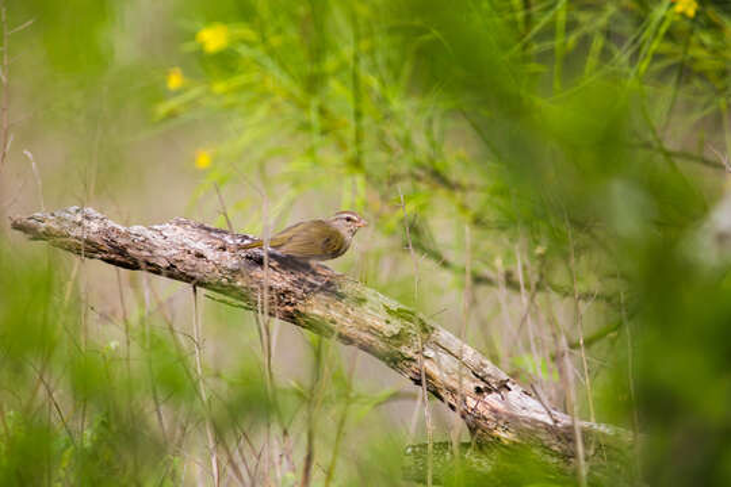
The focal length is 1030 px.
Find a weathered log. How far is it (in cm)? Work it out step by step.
Location: (330, 315)
Opposite edges: (16, 218), (628, 445)
Span in the image = √((628 - 16)² + (445 - 218)²) = 653 px
Real span ≈ 71.4 cm
Depth = focal length × real span / span in the image = 1030 × 71.4 / 653 = 112.6 cm
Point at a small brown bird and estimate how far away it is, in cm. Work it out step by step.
Location: (316, 237)
Opposite edges: (244, 248), (367, 223)
Span in the image = √((367 - 244)² + (248 - 223)²) = 126 px
Real span ≈ 14.8 cm
Depth = focal length × real span / span in the image = 1030 × 14.8 / 126 = 121.0 cm
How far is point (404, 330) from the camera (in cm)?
111.2
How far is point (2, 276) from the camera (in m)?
1.191
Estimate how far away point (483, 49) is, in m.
0.736
